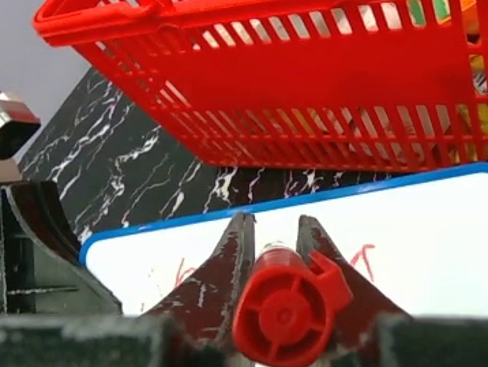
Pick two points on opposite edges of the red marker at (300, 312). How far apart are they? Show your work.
Real size ≈ 1.3 cm
Edges: (245, 289), (332, 326)
Apparent size = √((332 − 245)² + (326 − 289)²) = 95 px
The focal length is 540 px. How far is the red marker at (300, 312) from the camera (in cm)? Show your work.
Depth = focal length × real size / apparent size = 540 × 1.3 / 95 = 7.4 cm
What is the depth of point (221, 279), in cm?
9.7
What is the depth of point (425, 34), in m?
0.33
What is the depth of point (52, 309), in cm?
37.8
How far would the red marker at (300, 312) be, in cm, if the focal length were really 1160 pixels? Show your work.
Depth = focal length × real size / apparent size = 1160 × 1.3 / 95 = 15.9 cm
